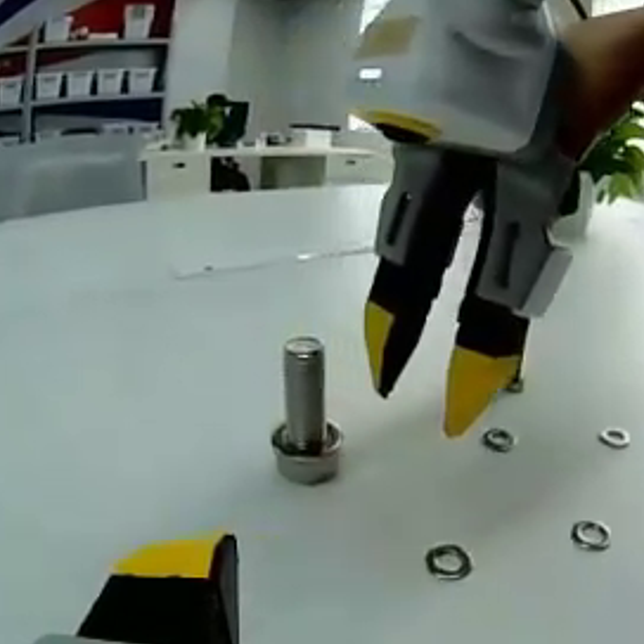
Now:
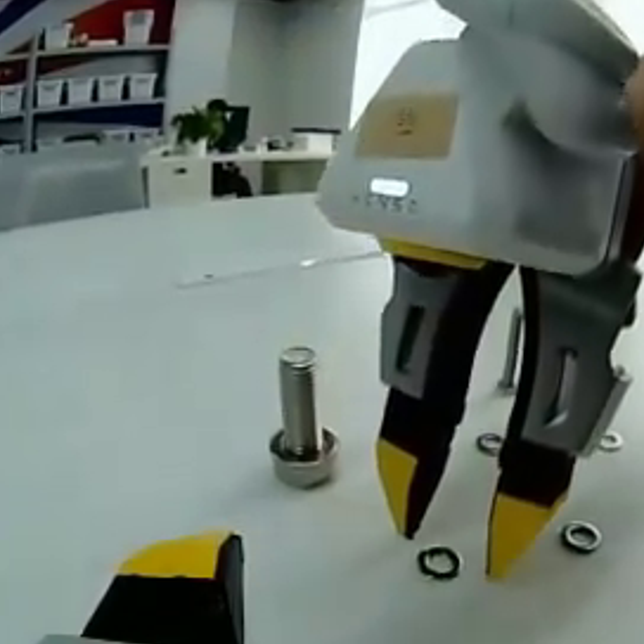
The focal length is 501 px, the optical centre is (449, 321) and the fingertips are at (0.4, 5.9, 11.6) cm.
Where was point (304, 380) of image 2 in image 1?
[309, 370]
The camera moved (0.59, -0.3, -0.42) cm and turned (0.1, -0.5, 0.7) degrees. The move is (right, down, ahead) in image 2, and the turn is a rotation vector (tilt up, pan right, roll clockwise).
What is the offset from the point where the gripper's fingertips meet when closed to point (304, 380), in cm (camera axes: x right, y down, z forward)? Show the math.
In image 1: (309, 370)
Lens distortion: too large to triangulate
Estimated depth ≈ 22.1 cm
Right of the camera ≈ -6.6 cm
Down from the camera ≈ 2.7 cm
Offset = (right, down, depth) - fingertips = (-6.6, 2.7, 22.1) - (0.4, 5.9, 11.6) = (-7.0, -3.2, 10.5) cm
Is that point where the fingertips would close? no
